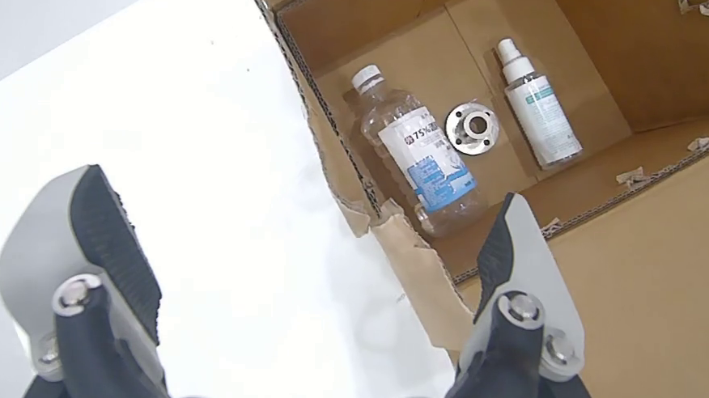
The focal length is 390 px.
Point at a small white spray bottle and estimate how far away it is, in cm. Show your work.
Pixel: (537, 107)
Opposite edges: (502, 39), (563, 161)
Size in the image = √((563 - 502)² + (161 - 39)²) = 136 px
Actual size ≈ 13.9 cm
Distance = focal length × actual size / size in the image = 390 × 13.9 / 136 = 39.9 cm
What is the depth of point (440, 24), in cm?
42.4
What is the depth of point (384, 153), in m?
0.38
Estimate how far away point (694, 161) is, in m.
0.25
